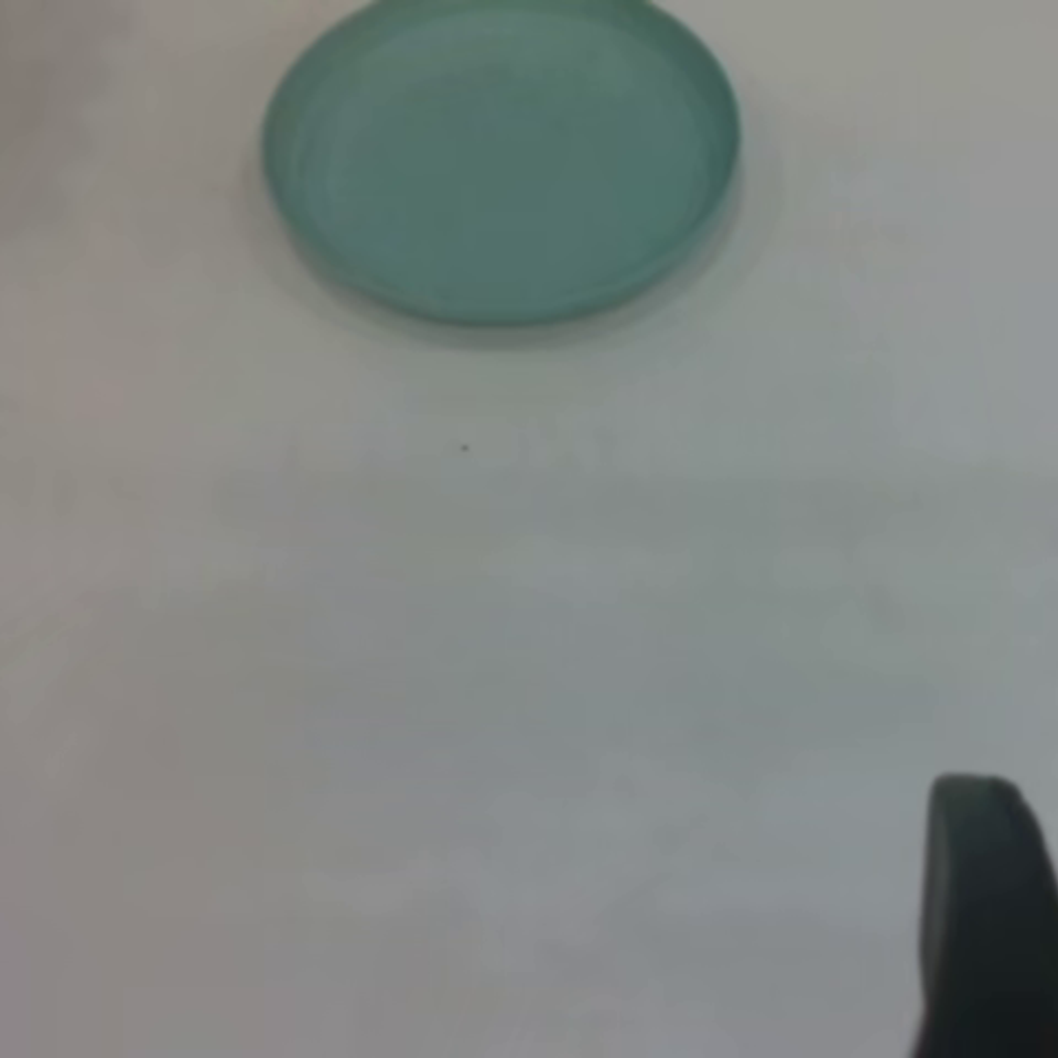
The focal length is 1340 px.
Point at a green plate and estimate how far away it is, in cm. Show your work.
Pixel: (483, 159)
Edges: (265, 162), (735, 162)
Size in the image = 735 − 265 = 470 px
True size ≈ 19.9 cm
Depth = focal length × true size / size in the image = 1340 × 19.9 / 470 = 56.7 cm
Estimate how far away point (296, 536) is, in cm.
49.5
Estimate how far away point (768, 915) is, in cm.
42.8
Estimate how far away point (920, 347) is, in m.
0.55
